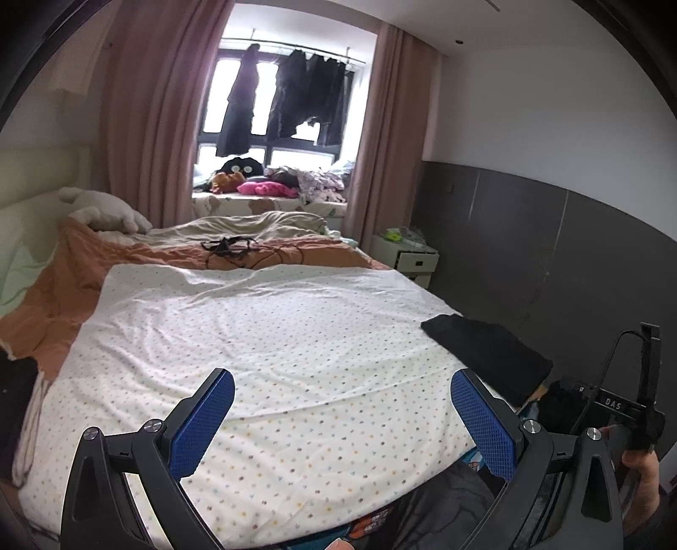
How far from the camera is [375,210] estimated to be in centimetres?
196.1

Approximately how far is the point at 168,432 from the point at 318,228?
149.7cm

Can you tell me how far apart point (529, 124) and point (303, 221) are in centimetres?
166.5

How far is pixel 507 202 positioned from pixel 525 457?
1819 mm

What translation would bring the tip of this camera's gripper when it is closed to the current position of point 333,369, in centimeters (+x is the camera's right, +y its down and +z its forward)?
(-1.7, 13.8, 45.1)

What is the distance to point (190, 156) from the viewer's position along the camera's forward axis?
1280 millimetres

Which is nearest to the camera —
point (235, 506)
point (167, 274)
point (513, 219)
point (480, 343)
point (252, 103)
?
point (235, 506)

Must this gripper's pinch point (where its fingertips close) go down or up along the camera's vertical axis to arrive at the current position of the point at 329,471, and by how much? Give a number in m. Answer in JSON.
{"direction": "down", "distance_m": 0.249}

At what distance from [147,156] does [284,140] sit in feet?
4.871

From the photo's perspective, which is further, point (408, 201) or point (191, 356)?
point (408, 201)

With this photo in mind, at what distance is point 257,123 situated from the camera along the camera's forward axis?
1.987m

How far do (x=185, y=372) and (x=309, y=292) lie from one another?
0.535m

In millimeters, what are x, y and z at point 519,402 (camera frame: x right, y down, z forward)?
(455, 276, 507)

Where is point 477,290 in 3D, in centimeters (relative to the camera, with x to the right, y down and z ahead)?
(97.1, -3.3, 167.8)

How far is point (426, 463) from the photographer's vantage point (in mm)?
380

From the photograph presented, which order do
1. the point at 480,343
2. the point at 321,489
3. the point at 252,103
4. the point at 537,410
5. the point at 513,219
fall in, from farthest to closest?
the point at 252,103 → the point at 513,219 → the point at 537,410 → the point at 480,343 → the point at 321,489

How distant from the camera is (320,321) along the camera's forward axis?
77.4cm

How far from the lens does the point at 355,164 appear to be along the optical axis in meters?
1.779

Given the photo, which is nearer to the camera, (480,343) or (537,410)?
(480,343)

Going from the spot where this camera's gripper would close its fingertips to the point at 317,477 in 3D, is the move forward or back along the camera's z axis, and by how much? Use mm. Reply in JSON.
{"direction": "forward", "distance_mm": 202}

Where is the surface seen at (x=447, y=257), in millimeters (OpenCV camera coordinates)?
(828, -291, 1900)

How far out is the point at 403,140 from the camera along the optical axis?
1788 millimetres

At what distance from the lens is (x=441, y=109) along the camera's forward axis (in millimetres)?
1740

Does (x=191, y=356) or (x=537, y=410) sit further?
(x=537, y=410)

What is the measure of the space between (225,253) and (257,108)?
1.897 m

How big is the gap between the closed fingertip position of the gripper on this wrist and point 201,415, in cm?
7.4

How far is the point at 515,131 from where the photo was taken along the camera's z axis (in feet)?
3.979
